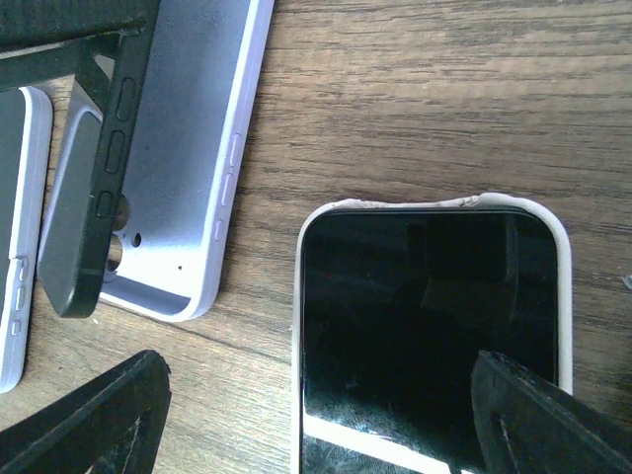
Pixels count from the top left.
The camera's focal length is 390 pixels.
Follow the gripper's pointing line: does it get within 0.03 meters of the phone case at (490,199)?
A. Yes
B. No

B. No

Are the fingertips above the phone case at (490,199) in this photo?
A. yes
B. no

B. no

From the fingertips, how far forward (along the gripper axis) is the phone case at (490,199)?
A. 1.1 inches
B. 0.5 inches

A. 1.1 inches

